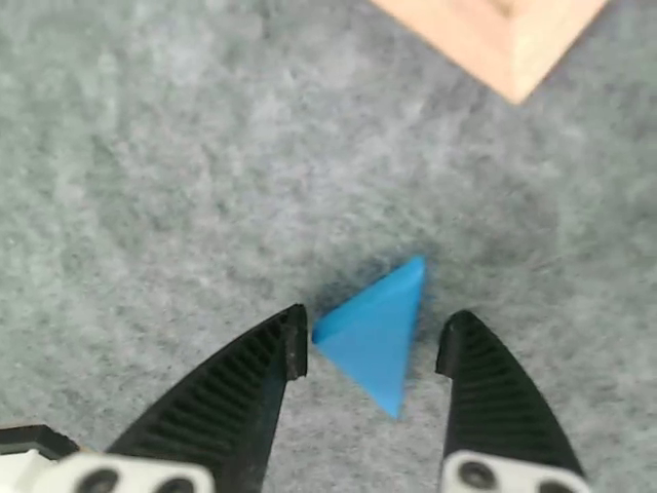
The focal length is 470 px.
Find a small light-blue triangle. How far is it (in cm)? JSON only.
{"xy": [372, 344], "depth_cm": 12.2}
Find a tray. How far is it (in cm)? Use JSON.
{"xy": [493, 31], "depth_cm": 8.3}
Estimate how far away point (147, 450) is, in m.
0.08
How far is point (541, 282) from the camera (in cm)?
11.6
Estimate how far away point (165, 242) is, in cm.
12.0
